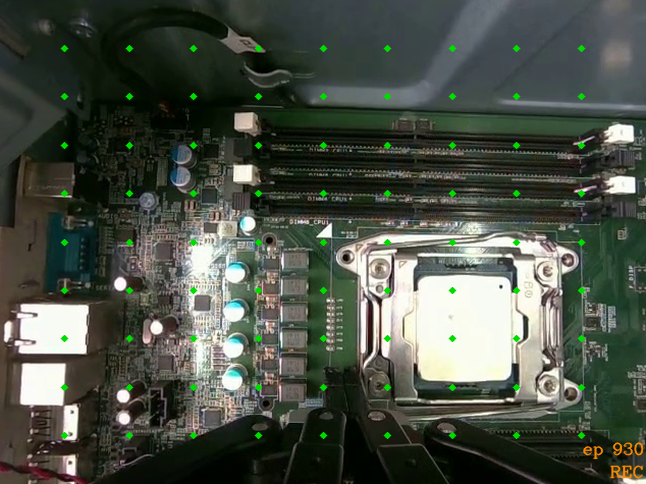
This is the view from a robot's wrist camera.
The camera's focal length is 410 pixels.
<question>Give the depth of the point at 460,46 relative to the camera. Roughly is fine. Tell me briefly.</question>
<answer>The point at 460,46 sits about 133 millimeters away.</answer>
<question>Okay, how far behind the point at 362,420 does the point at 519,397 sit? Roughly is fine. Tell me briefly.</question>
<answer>Approximately 49 millimeters.</answer>
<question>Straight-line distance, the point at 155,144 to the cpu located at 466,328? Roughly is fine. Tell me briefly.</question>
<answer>I get 150 millimeters.</answer>
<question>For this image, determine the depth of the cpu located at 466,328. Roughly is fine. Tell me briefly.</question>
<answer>I'd say 162 millimeters.</answer>
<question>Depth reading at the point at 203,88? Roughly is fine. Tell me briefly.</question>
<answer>That's 161 millimeters.</answer>
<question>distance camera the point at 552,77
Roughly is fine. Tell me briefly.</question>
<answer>Around 149 millimeters.</answer>
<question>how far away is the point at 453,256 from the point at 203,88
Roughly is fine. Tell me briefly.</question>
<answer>They're about 123 millimeters apart.</answer>
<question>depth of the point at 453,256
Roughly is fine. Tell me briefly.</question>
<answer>About 169 millimeters.</answer>
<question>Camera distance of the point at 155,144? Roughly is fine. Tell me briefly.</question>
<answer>Looks like 171 millimeters.</answer>
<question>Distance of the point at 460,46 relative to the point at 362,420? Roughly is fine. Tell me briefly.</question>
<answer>~121 millimeters</answer>
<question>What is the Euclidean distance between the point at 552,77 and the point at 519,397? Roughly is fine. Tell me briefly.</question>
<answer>Best guess: 125 millimeters.</answer>
